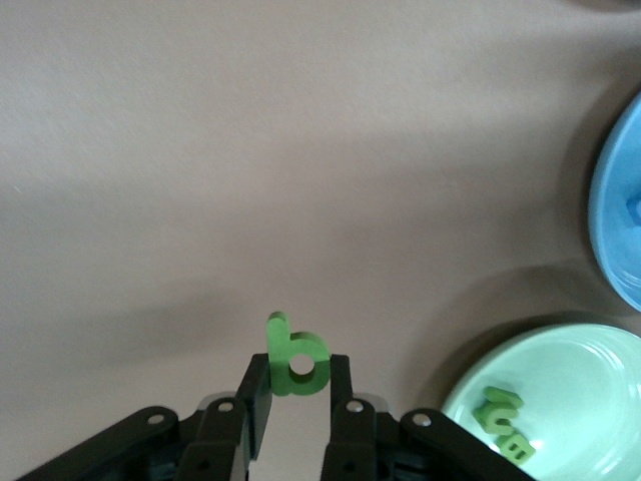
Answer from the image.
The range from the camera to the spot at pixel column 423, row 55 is 23.1cm.
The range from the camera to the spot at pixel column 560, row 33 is 23.9cm.
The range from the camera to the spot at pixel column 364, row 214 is 25.3cm.
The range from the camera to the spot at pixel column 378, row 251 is 26.1cm.
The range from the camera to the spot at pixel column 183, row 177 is 23.1cm.
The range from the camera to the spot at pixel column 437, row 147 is 24.7cm.
